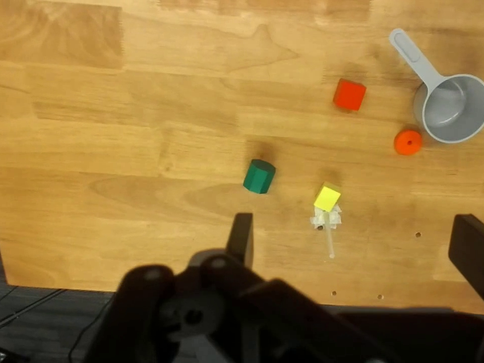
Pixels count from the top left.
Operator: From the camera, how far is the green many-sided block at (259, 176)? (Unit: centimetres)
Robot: 51.8 centimetres.
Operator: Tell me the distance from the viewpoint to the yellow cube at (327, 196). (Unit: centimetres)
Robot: 53.8 centimetres.
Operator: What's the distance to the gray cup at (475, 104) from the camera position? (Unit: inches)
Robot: 19.2 inches.
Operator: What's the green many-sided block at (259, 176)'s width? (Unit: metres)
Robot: 0.037 metres.
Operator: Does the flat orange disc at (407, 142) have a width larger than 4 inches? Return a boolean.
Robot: False
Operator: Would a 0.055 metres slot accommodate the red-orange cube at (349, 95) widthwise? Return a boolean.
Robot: True
